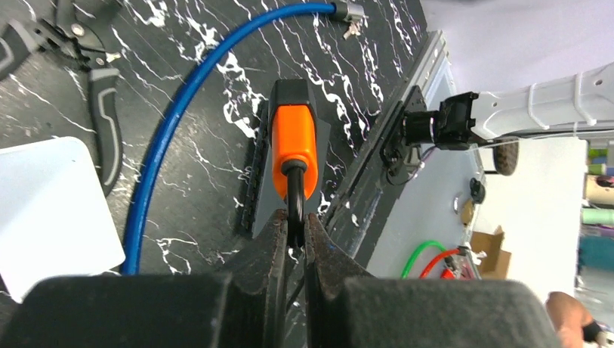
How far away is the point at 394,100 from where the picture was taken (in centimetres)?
61.9

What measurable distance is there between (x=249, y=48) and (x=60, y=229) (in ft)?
0.836

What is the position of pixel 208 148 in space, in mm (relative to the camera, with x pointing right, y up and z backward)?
(-101, 26, -332)

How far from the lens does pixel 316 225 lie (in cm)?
12.1

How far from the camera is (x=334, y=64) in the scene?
0.483m

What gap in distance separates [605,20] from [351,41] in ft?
1.647

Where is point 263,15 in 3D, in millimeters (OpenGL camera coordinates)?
(-49, 179, -370)

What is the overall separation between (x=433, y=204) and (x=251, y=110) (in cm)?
56.6

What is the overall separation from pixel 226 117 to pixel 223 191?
7.8cm

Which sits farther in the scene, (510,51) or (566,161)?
(566,161)

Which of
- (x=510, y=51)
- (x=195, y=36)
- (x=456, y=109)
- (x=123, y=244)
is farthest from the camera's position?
(x=510, y=51)

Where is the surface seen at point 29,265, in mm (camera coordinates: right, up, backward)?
(-184, -61, -209)

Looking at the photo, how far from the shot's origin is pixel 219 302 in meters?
0.034

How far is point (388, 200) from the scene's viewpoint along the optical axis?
61.2 centimetres

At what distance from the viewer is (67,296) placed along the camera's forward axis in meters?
0.032

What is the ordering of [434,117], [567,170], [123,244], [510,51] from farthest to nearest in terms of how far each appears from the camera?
1. [567,170]
2. [510,51]
3. [434,117]
4. [123,244]

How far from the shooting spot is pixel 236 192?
1.178 feet

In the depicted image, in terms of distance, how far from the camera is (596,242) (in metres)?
2.195

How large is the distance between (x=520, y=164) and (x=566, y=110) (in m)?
2.606

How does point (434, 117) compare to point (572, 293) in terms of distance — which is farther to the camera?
point (572, 293)

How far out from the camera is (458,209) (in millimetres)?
905

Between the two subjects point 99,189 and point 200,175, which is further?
point 200,175

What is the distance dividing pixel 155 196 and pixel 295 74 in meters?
0.231
